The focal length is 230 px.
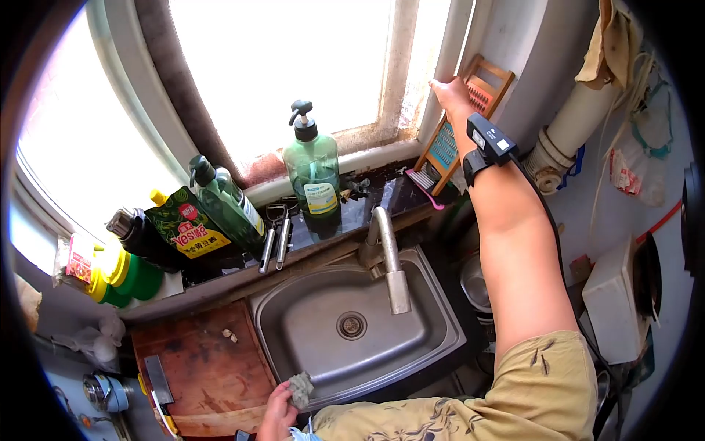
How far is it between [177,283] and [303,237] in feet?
1.158

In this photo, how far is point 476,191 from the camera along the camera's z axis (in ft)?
0.832

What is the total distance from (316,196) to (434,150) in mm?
299

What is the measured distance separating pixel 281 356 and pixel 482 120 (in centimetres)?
86.3

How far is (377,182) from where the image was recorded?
574 mm

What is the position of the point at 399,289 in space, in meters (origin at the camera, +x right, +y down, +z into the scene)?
(0.061, 0.100, 0.308)

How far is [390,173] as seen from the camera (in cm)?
58.2

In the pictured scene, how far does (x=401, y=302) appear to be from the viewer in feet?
0.987

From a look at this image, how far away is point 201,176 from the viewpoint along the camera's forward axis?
0.279 meters

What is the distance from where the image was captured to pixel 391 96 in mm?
408

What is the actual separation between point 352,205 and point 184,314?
2.211 feet

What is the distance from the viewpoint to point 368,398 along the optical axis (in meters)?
0.484

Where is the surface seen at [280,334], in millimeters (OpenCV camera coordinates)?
(-270, 410, 704)

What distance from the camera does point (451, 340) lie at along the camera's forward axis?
55.6cm

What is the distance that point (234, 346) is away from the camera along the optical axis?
0.495 metres

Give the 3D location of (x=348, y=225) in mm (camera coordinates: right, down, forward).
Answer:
(-24, 19, 728)
